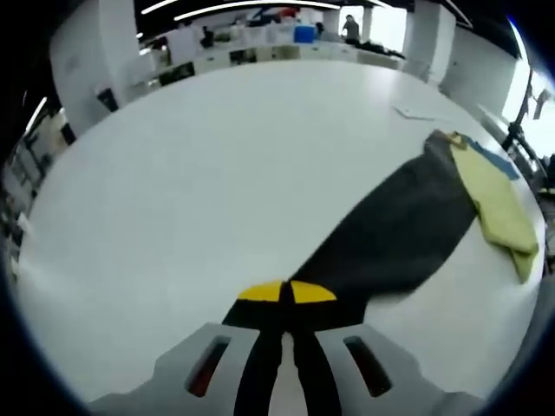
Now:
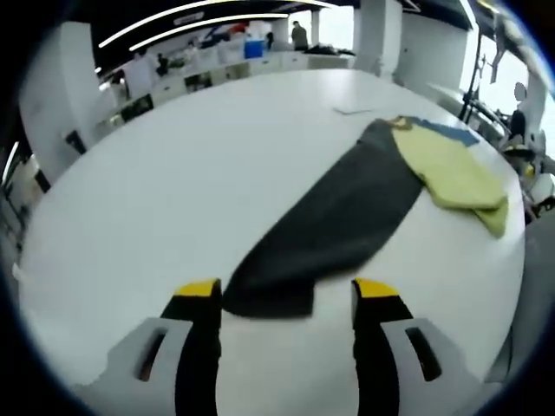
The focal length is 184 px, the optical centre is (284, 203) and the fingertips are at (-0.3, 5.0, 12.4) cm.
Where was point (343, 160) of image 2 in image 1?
[407, 168]
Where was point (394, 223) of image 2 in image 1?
[448, 248]
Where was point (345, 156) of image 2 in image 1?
[409, 164]
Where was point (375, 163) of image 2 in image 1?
[437, 179]
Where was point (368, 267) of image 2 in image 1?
[419, 292]
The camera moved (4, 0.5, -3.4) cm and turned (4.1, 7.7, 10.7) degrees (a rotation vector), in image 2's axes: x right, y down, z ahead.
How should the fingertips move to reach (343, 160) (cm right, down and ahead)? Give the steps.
In image 1: (407, 168)
Lens distortion: too large to triangulate
Depth: about 27.5 cm
Right of the camera: about 9.3 cm
Down from the camera: about -6.8 cm
Offset = (right, down, depth) - fingertips = (9.3, -6.8, 27.5) - (-0.3, 5.0, 12.4) = (9.6, -11.8, 15.1) cm
Would closing now pinch that exact spot? no
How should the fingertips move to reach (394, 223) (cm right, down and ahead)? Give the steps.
In image 1: (448, 248)
Lens distortion: too large to triangulate
Depth: about 19.5 cm
Right of the camera: about 13.3 cm
Down from the camera: about 2.3 cm
Offset = (right, down, depth) - fingertips = (13.3, 2.3, 19.5) - (-0.3, 5.0, 12.4) = (13.6, -2.7, 7.1) cm
Would closing now pinch that exact spot? no
